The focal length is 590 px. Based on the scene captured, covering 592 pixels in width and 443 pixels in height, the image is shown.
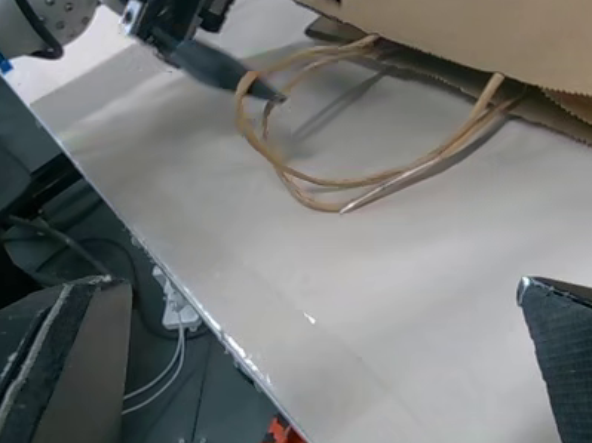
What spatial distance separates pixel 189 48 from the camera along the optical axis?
0.947 ft

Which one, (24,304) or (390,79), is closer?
(24,304)

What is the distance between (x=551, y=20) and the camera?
0.772ft

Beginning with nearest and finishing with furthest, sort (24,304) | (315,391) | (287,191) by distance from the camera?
(24,304), (315,391), (287,191)

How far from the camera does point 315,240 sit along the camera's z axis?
24.3 centimetres

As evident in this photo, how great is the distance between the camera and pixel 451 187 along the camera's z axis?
0.781 feet

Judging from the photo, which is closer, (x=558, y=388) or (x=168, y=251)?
(x=558, y=388)

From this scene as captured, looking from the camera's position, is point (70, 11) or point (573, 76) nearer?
point (573, 76)

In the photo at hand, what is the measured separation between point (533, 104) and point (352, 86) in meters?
0.092

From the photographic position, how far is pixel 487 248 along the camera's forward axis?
0.213 meters

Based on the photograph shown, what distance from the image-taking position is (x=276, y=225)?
0.256 metres

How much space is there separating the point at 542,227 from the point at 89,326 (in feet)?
0.585

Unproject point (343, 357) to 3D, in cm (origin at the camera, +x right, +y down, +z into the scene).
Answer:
(1.6, 4.7, 20.2)

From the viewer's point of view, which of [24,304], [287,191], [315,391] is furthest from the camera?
[287,191]

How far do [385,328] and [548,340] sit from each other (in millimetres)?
113

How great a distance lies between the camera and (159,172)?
309 millimetres

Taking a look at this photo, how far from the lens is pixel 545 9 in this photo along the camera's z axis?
238mm

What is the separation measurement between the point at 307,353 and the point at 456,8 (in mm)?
167

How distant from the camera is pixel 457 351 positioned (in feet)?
0.624

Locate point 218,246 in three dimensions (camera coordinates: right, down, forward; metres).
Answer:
(-0.034, 0.011, 0.258)

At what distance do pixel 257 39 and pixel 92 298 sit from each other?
0.323 meters

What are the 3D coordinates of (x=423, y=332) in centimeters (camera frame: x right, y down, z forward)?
(4.3, 3.8, 19.9)

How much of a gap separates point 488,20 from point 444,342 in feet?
0.467
